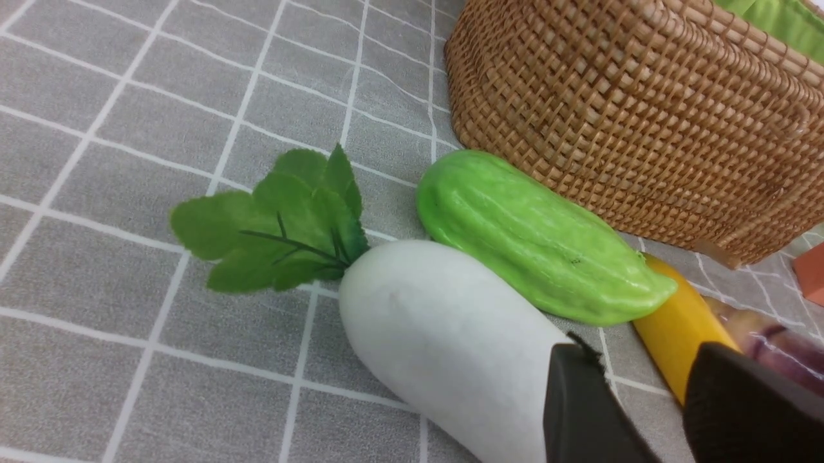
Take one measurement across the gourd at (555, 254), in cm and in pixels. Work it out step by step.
Actual size ~ 13.0 cm
Edge pixels: (428, 170), (646, 314)
Size in pixels = sqrt((646 - 428)**2 + (314 - 170)**2) = 261 px
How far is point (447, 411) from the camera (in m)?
0.192
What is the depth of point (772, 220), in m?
0.376
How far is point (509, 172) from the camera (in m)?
0.276
